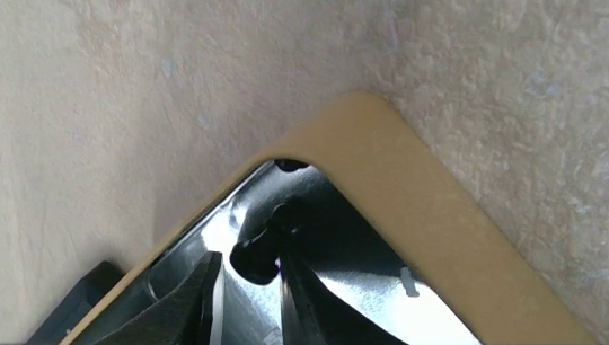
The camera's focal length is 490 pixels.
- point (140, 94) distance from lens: 15.0 cm
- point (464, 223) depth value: 10.7 cm
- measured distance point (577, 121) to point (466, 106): 2.3 cm
